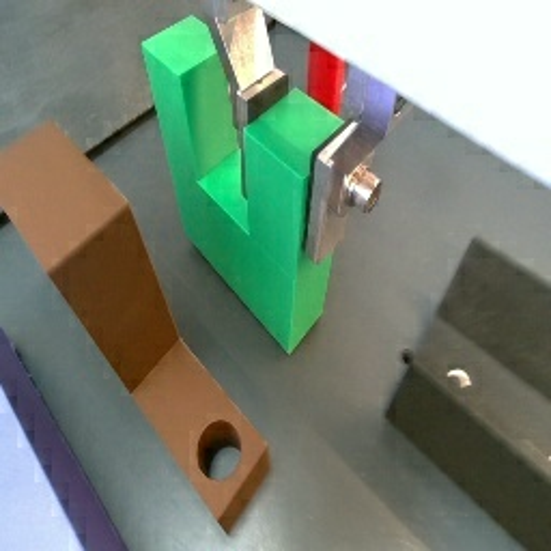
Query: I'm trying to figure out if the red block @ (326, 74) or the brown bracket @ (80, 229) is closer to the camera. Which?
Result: It looks like the brown bracket is nearer.
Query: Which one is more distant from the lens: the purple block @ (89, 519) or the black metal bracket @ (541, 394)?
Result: Looks like the black metal bracket.
